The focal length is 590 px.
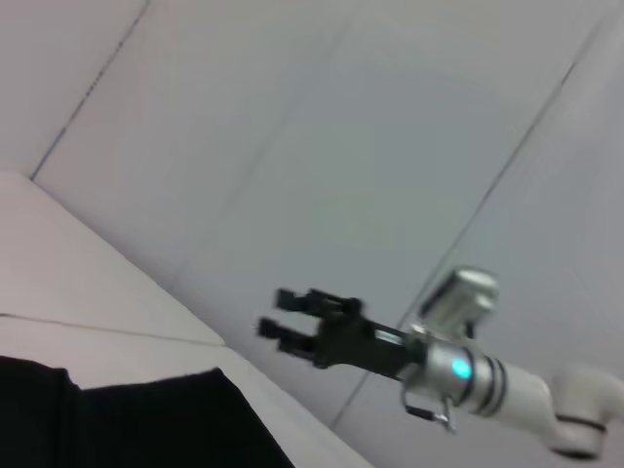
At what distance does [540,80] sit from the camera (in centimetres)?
95.6

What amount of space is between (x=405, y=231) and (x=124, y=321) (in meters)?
0.471

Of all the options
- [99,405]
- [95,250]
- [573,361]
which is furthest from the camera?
[95,250]

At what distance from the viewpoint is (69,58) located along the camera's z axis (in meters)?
1.141

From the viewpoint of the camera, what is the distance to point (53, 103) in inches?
45.84

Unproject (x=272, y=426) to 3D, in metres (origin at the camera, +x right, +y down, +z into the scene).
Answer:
(-0.041, 0.237, 0.749)

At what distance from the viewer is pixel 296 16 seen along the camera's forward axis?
43.24 inches

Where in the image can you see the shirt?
(136, 424)

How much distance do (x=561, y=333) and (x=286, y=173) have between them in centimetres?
52.1

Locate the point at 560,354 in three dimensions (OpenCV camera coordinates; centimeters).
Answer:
(37.5, 17.2, 88.4)

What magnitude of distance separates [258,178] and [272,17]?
30.6cm

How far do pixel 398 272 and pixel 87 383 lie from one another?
568mm

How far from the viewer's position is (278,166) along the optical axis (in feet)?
3.530

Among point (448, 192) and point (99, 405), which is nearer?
point (99, 405)

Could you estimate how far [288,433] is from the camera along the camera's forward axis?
766 mm

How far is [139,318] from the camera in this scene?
0.812m

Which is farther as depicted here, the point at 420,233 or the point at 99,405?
the point at 420,233

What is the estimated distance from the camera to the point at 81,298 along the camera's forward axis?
737mm
